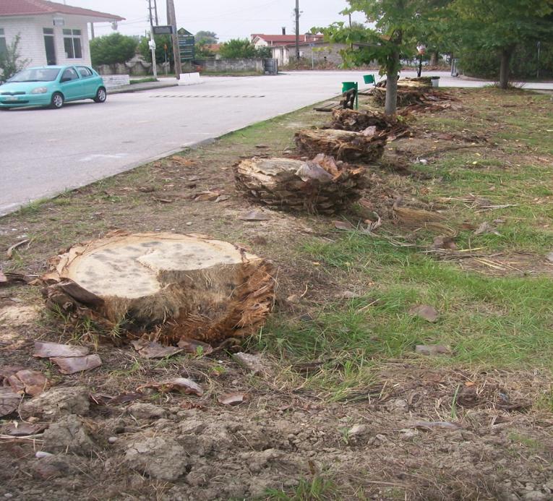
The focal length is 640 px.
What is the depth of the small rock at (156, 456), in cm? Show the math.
Endpoints: (124, 458), (188, 458)
Physical span ≈ 24.0 cm
Apparent span = 188 - 124 = 64 px
Depth = focal length * physical span / apparent span = 640 * 24.0 / 64 = 240.0 cm
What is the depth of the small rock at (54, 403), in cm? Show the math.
Endpoints: (19, 407), (90, 398)
Physical span ≈ 30.5 cm
Apparent span = sqrt((90 - 19)^2 + (407 - 398)^2) = 72 px
Depth = focal length * physical span / apparent span = 640 * 30.5 / 72 = 271.1 cm
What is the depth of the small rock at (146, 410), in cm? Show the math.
Endpoints: (126, 409), (165, 412)
Physical span ≈ 16.9 cm
Apparent span = sqrt((165 - 126)^2 + (412 - 409)^2) = 39 px
Depth = focal length * physical span / apparent span = 640 * 16.9 / 39 = 277.3 cm
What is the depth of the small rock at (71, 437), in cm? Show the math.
Endpoints: (41, 437), (92, 437)
Physical span ≈ 19.2 cm
Apparent span = 92 - 41 = 51 px
Depth = focal length * physical span / apparent span = 640 * 19.2 / 51 = 240.9 cm
